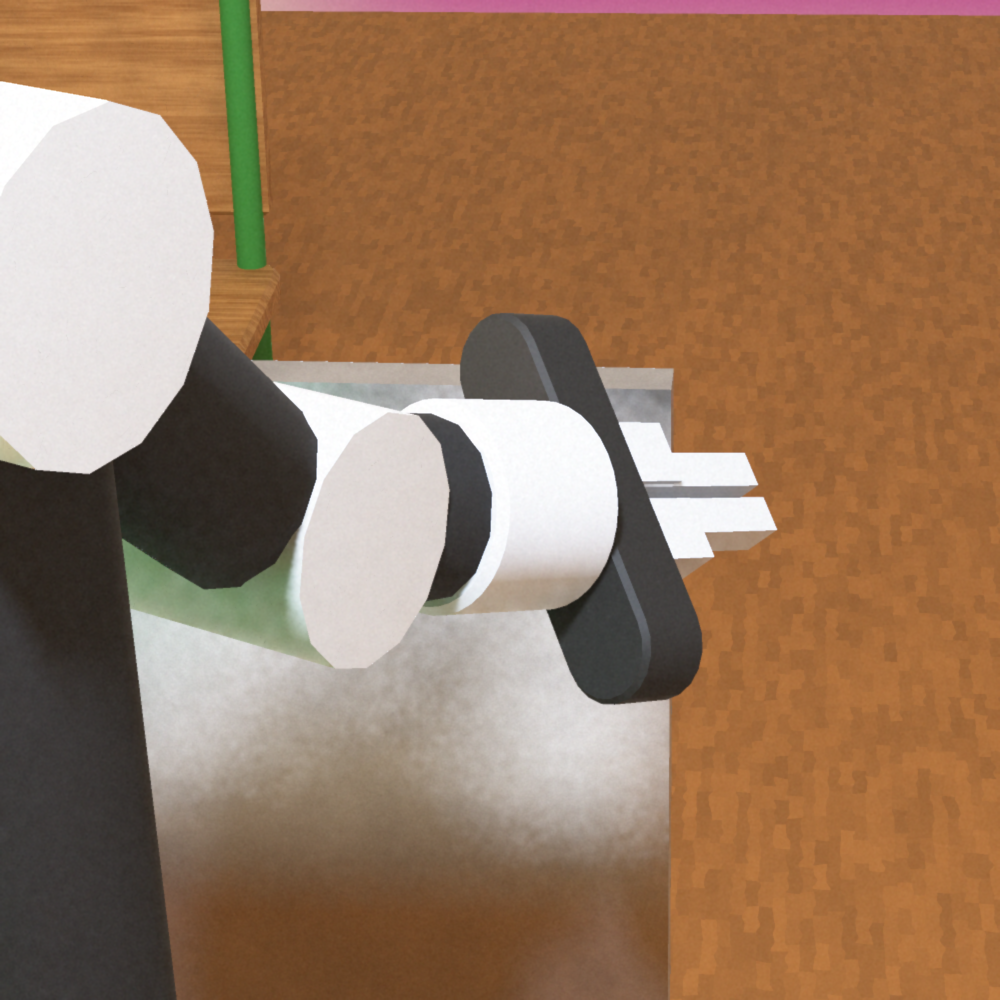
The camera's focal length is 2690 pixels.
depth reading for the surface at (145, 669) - 106.8cm
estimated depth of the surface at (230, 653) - 106.1cm
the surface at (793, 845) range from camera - 246.8cm
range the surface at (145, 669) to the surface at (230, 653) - 3.6cm
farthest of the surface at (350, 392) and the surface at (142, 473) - the surface at (350, 392)
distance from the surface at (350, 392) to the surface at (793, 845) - 153.9cm
